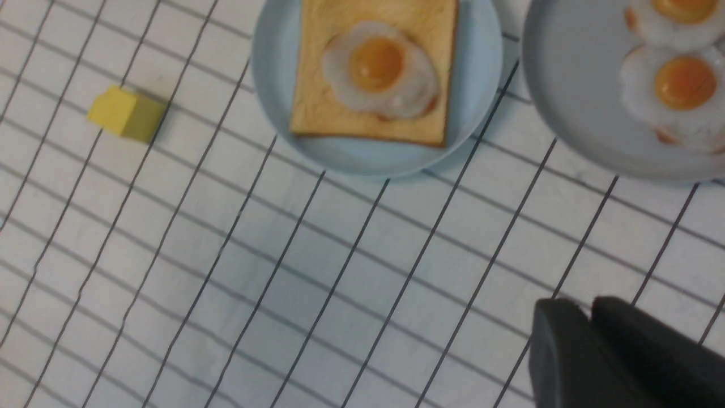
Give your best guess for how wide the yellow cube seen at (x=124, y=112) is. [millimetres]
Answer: 34 mm.
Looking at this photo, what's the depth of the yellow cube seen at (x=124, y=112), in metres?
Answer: 0.392 m.
